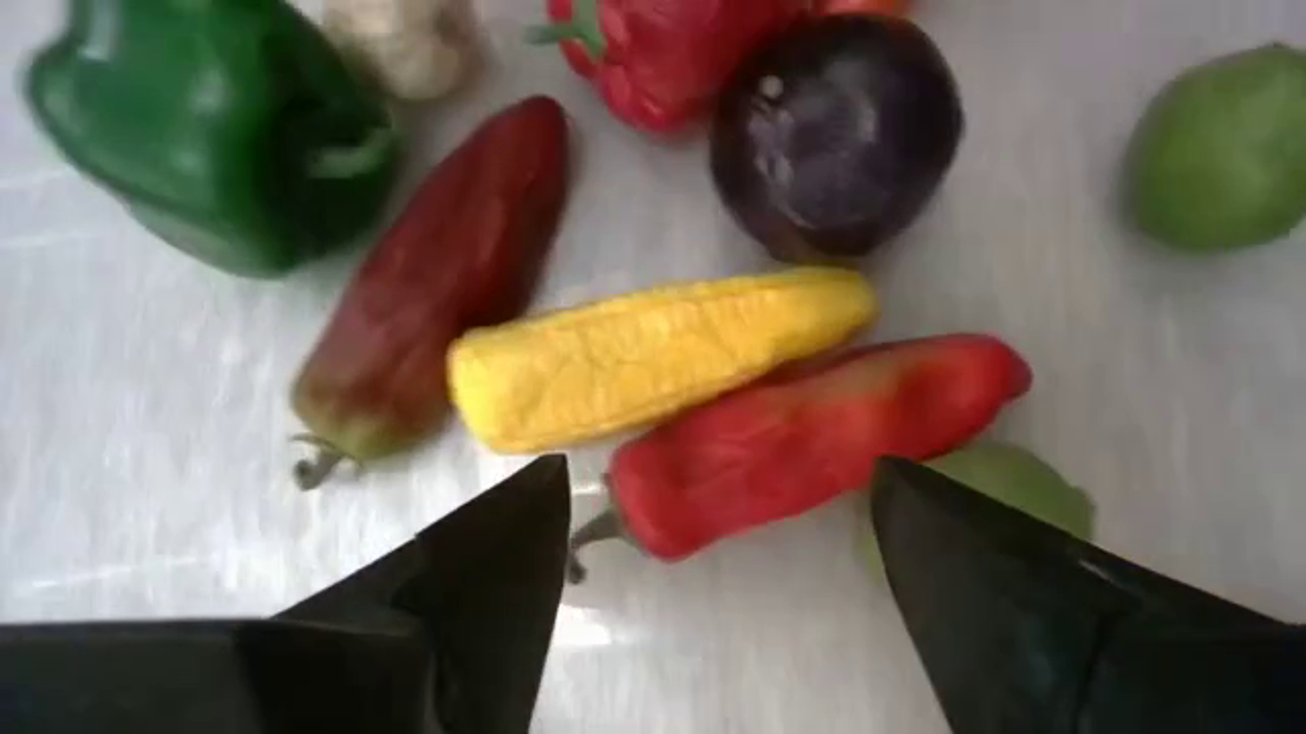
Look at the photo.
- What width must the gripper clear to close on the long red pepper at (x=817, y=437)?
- ~3.4 centimetres.
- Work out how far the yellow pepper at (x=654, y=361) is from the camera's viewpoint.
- ~16.2 centimetres.
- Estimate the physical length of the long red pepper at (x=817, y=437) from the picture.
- ~11.0 centimetres.
